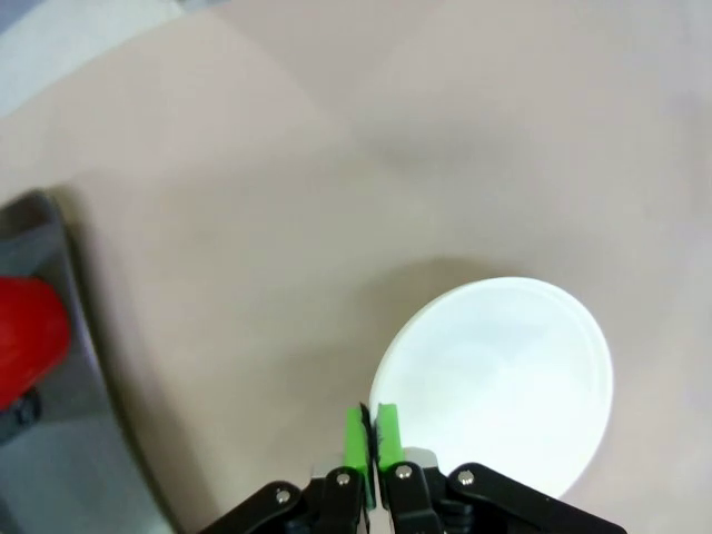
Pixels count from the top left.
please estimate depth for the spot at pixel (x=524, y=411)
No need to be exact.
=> approximately 17 cm
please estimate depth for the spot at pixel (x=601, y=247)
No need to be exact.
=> approximately 21 cm
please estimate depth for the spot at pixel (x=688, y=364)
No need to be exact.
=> approximately 23 cm
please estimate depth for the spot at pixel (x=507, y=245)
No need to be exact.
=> approximately 21 cm
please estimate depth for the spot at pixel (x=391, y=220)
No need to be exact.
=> approximately 20 cm
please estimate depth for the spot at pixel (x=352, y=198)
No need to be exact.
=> approximately 20 cm
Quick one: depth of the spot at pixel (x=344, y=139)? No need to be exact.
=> approximately 19 cm
